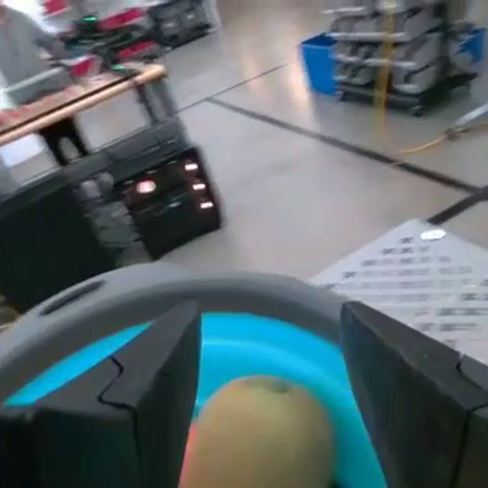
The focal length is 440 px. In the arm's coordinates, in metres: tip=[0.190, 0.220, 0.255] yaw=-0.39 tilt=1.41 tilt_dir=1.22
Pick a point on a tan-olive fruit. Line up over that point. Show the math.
Tan-olive fruit: at (255, 433)
Spot straight below the gripper: (318, 467)
Error right in the picture: about -0.017 m
Error up in the picture: about 0.008 m
Picture right, in the arm's axes = (cos(yaw), sin(yaw)) = (cos(-0.39), sin(-0.39)) = (0.925, -0.380)
Picture up, in the arm's axes = (-sin(yaw), cos(yaw)) = (0.380, 0.925)
Move = error right * picture right + error up * picture up = -0.017 * (0.925, -0.380) + 0.008 * (0.380, 0.925) = (-0.013, 0.014) m
Target = tip + move = (0.190, 0.220) + (-0.013, 0.014) = (0.177, 0.234) m
Length of the move = sqrt((-0.013)^2 + 0.014^2) = 0.019 m
Lined up to begin with (within 0.02 m)? 0.019 < 0.02, so yes
